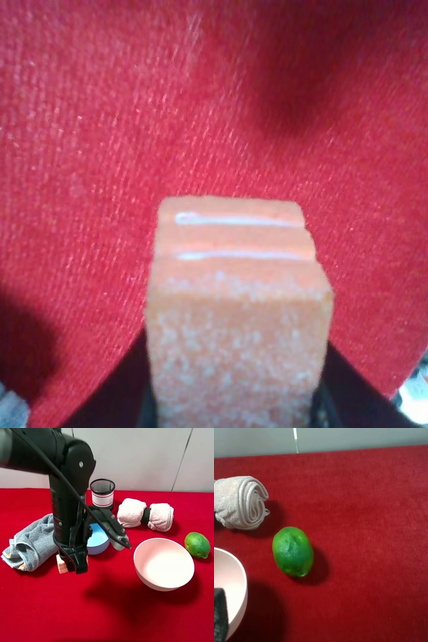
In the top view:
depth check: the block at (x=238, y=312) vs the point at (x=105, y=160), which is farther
The point at (x=105, y=160)

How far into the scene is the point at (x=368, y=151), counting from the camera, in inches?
Approx. 8 in

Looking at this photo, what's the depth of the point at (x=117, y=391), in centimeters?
Approx. 8 cm

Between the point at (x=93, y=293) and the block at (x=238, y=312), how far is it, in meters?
Approx. 0.16 m

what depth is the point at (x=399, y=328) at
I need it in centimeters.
Approx. 26 cm

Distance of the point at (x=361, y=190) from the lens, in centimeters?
Approx. 22 cm

